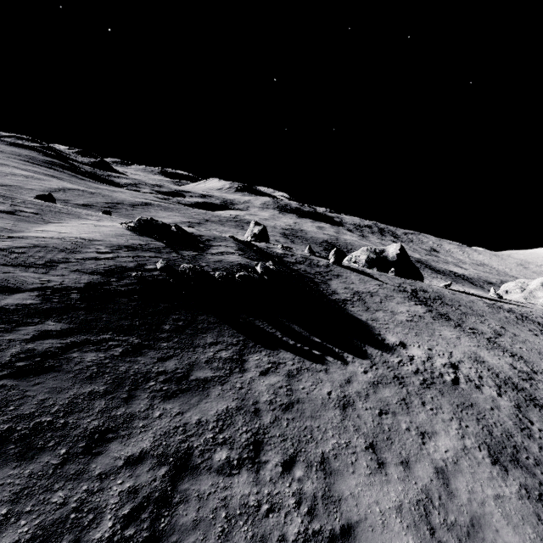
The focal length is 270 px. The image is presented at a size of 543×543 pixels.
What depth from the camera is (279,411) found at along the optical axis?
9.74 meters

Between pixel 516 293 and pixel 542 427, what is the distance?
7383 cm

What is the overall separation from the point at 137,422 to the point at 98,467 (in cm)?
145

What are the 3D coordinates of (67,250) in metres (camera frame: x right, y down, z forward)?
(-12.04, -1.23, 16.02)

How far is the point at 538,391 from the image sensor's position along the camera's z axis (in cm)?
1636

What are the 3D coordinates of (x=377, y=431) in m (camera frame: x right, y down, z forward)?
(3.93, 5.90, 10.02)

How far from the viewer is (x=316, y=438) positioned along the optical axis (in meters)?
9.00

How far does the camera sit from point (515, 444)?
36.7 feet

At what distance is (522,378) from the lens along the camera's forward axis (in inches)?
693

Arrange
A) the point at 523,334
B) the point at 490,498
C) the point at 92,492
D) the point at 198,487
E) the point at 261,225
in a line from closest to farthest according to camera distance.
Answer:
the point at 92,492 → the point at 198,487 → the point at 490,498 → the point at 523,334 → the point at 261,225

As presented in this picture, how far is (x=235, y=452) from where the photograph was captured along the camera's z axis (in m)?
7.70

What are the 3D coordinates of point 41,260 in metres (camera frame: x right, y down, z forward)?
(-12.09, -0.56, 14.30)

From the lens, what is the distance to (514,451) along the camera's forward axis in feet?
35.2

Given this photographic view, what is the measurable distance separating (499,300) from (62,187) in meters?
105

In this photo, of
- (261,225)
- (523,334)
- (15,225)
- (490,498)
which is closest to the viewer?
(490,498)

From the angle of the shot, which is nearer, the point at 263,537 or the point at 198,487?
the point at 263,537

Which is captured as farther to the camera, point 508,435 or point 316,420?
point 508,435

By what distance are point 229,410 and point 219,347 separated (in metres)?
3.68

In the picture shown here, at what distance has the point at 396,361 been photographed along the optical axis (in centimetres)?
1588

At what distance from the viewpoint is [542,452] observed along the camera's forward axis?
436 inches

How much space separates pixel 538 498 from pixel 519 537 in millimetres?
2344

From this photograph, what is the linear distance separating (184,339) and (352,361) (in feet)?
28.7

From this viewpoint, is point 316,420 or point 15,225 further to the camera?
point 15,225
